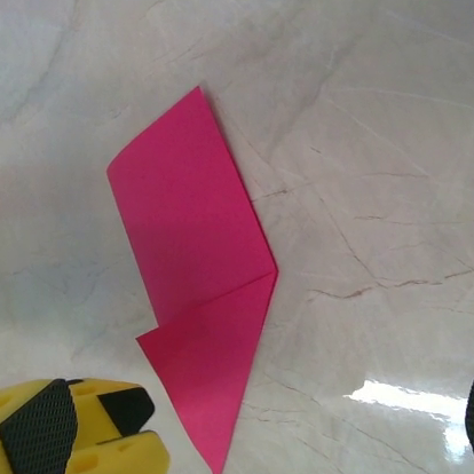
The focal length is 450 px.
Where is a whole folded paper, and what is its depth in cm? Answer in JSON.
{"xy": [194, 287], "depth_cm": 24.2}
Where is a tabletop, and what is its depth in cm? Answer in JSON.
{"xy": [417, 127], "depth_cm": 16.0}
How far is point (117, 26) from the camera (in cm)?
25.4
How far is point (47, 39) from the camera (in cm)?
29.9
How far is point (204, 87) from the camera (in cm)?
22.0
